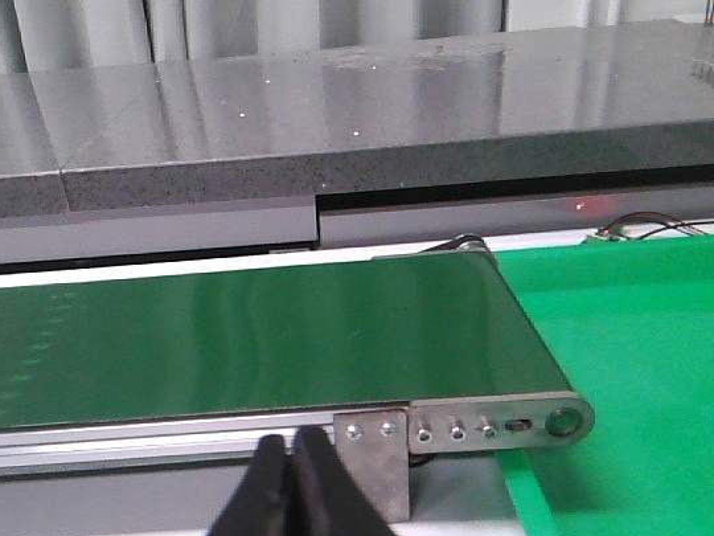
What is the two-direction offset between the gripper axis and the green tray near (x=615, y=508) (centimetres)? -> It's 15.3 cm right and 13.2 cm down in the gripper's frame.
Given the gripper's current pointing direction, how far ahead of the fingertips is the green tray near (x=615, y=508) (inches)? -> About 6.4 in.
